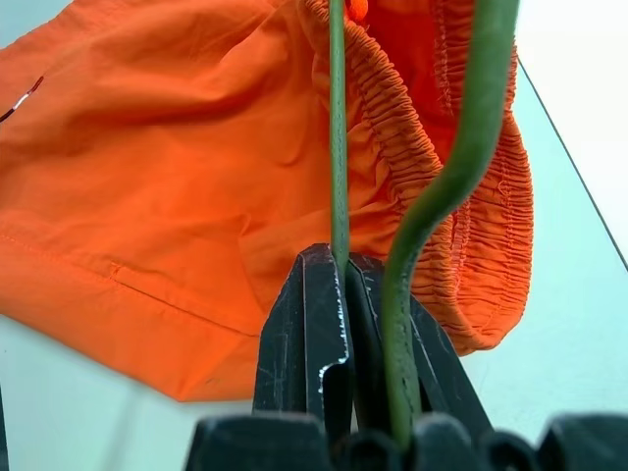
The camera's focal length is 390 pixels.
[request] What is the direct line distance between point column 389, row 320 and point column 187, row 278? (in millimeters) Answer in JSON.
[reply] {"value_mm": 161}
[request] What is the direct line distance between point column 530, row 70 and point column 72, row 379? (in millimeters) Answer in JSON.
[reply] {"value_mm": 379}
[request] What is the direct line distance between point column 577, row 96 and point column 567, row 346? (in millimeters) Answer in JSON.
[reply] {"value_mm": 202}
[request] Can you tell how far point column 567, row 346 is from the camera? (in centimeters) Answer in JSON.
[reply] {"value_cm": 23.8}
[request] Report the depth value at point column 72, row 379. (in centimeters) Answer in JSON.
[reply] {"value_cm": 19.1}
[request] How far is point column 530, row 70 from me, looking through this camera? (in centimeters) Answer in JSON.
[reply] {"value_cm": 31.1}
